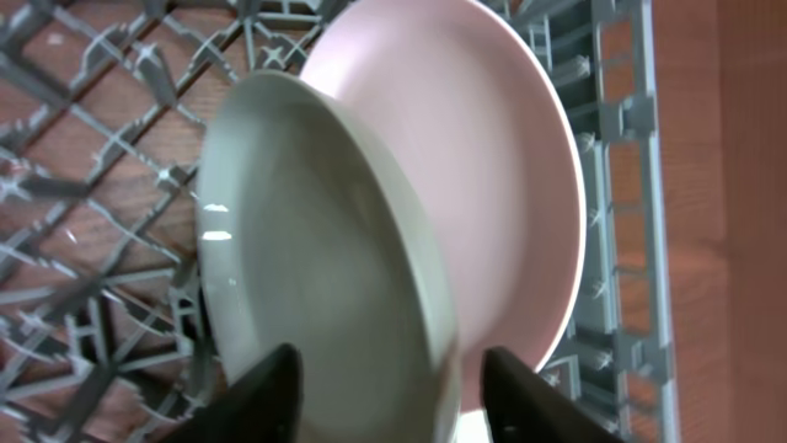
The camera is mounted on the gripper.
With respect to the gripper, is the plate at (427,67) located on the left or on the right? Right.
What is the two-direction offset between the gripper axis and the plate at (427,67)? 0.015 metres to the right, 0.059 metres up.
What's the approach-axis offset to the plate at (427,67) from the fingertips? 0.113 metres.
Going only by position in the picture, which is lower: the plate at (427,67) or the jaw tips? The jaw tips.
